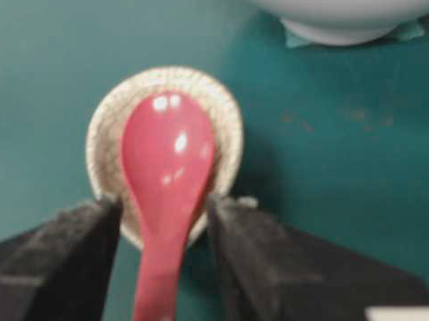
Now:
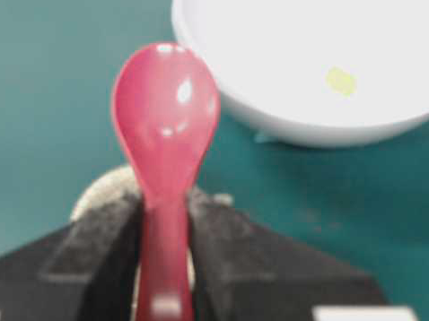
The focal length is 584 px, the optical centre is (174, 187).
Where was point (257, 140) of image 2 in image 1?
[289, 45]
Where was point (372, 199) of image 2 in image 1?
[428, 91]
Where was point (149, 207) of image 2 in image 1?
moved
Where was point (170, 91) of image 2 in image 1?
moved
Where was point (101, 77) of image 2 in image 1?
[113, 3]
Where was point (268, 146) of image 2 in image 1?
[303, 51]
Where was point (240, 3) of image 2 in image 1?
out of view
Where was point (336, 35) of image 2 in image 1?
out of view
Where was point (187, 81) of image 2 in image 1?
moved
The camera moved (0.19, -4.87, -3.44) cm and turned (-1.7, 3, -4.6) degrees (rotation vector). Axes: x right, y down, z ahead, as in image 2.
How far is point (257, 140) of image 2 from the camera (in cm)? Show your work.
Match in image 1: (289, 45)
Lens distortion: small
Corrected for the turn = (289, 45) rotated by (1.7, -3, 4.6) degrees = (270, 36)
Shift in y = 36 - 140 = -104 px
Pixels from centre = 36 - 187 = -151 px
Depth = (focal length · move down - pixels from centre · move ahead) / shift = (584 · (-4.87) - (-151) · (-3.44)) / (-104) = (-2844.08 - 519.44) / (-104) = -3363.52 / (-104) = 32.3 cm
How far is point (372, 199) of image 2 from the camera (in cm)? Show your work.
Match in image 1: (428, 91)
Lens distortion: small
Corrected for the turn = (428, 91) rotated by (1.7, -3, 4.6) degrees = (401, 95)
Shift in y = 95 - 199 = -104 px
Pixels from centre = 95 - 187 = -92 px
Depth = (focal length · move down - pixels from centre · move ahead) / shift = (584 · (-4.87) - (-92) · (-3.44)) / (-104) = (-2844.08 - 316.48) / (-104) = -3160.56 / (-104) = 30.4 cm
